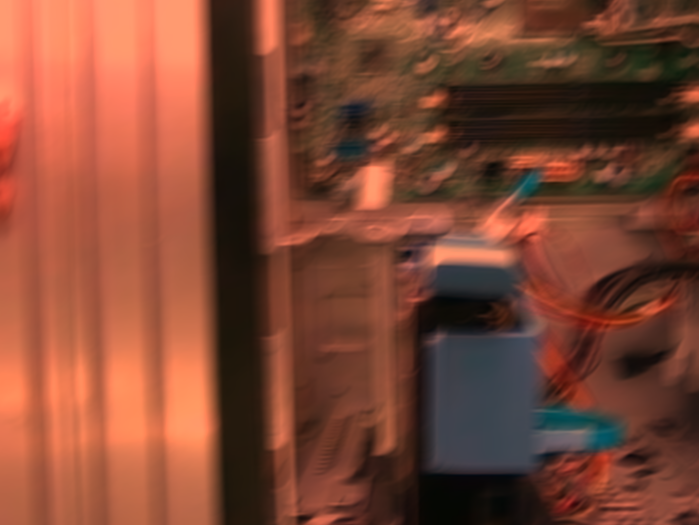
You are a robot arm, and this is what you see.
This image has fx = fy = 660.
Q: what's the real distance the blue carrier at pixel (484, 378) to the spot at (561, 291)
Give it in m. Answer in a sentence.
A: The distance separating the blue carrier at pixel (484, 378) and the spot at (561, 291) is roughly 0.280m.
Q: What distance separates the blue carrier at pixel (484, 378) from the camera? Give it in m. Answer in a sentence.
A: Measured from the camera, the blue carrier at pixel (484, 378) is 0.117m away.
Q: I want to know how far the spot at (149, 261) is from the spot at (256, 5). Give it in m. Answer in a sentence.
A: The straight-line distance between the spot at (149, 261) and the spot at (256, 5) is 0.235m.
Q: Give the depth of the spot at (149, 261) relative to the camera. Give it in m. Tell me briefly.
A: From the lens, the spot at (149, 261) is about 0.442m away.
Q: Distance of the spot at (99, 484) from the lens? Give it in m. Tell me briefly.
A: The depth at the spot at (99, 484) is 0.455m.
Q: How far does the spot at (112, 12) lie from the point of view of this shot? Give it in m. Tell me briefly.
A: The spot at (112, 12) sits 0.432m from the camera.
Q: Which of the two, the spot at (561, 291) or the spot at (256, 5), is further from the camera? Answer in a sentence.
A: Of the spot at (561, 291) and the spot at (256, 5), the more distant from the viewpoint is the spot at (561, 291).
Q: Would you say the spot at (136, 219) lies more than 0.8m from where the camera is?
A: No
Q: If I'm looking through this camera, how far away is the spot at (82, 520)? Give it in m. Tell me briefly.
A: The spot at (82, 520) is at a depth of 0.456m.
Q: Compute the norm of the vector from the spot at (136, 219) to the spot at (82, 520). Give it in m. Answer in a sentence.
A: The Euclidean distance from the spot at (136, 219) to the spot at (82, 520) measures 0.201m.
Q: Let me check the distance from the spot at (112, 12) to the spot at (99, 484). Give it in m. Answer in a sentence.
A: Measured in 3D, the distance from the spot at (112, 12) to the spot at (99, 484) is 0.308m.
